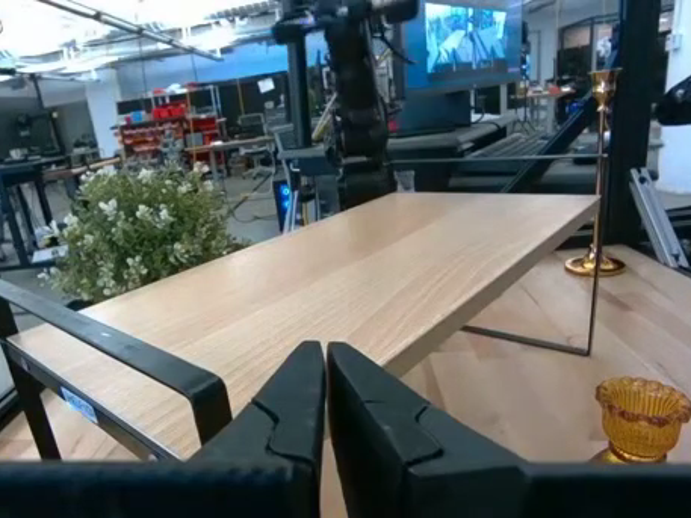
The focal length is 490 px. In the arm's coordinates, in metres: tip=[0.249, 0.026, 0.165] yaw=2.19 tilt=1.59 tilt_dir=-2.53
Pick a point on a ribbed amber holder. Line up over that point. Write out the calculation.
Ribbed amber holder: pixel (646, 408)
Going straight down, the gripper lands: below the picture
Error right in the picture ~ 0.159 m
Error up in the picture ~ 0.110 m
Picture right, in the arm's axes = (cos(yaw), sin(yaw)) = (cos(2.19), sin(2.19)) = (-0.580, 0.814)
Picture up, in the arm's axes = (-sin(yaw), cos(yaw)) = (-0.814, -0.580)
Move = error right * picture right + error up * picture up = 0.159 * (-0.580, 0.814) + 0.110 * (-0.814, -0.580) = (-0.182, 0.066) m
Goal = tip + move = (0.249, 0.026) + (-0.182, 0.066) = (0.067, 0.092) m
Length of the move = sqrt((-0.182)**2 + 0.066**2) = 0.194 m
Lined up before moving (within 0.02 m)? 0.194 >= 0.02, so no
